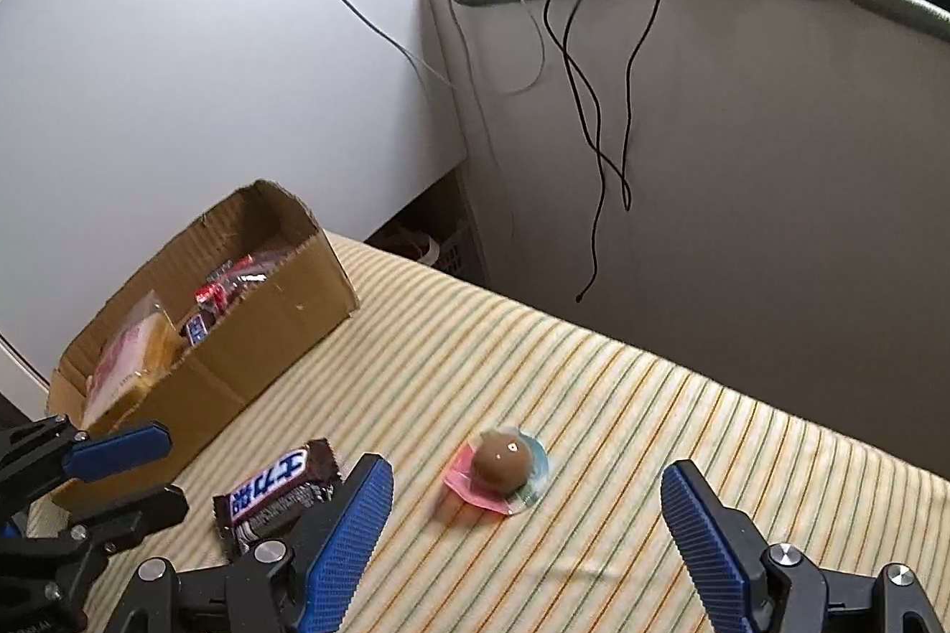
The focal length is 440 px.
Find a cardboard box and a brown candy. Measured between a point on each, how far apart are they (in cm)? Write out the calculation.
Cardboard box: at (287, 314), depth ~ 22.6 cm
Brown candy: at (503, 460), depth ~ 18.0 cm
Offset across the image ~ 14.2 cm
Depth offset = 22.6 - 18.0 = 4.6 cm
Straight-line distance = sqrt(offset across the image**2 + depth offset**2) = sqrt(14.2**2 + 4.6**2) = 14.9 cm
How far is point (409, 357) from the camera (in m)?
0.238
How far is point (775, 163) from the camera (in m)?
0.363
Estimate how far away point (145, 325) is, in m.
0.233
